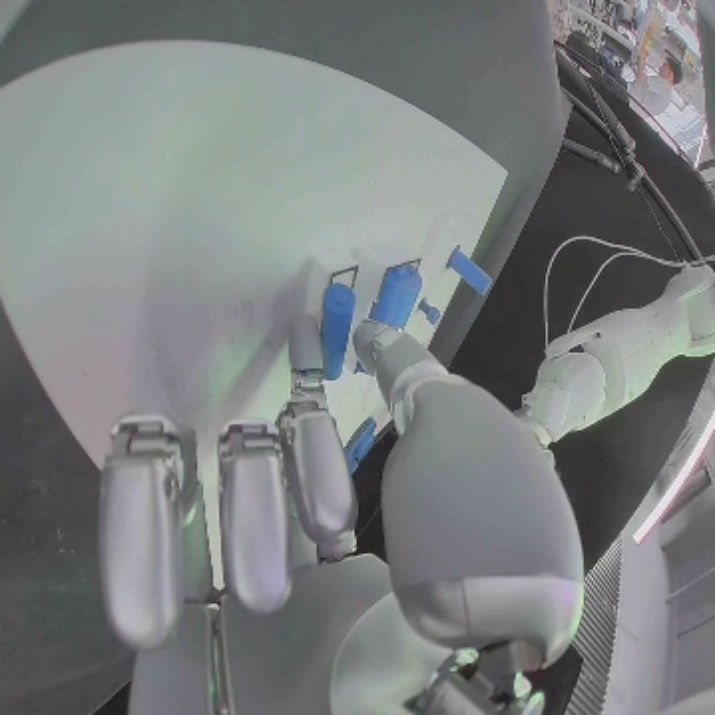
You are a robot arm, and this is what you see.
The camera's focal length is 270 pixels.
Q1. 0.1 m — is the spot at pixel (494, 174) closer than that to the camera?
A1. no

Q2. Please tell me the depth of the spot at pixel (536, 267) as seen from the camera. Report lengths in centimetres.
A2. 58.2 cm

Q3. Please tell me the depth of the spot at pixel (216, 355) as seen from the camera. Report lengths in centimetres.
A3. 10.6 cm

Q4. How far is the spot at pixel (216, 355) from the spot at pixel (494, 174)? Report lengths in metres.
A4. 0.292 m

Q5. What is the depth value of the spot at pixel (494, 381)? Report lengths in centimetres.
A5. 72.1 cm

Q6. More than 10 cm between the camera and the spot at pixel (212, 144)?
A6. no

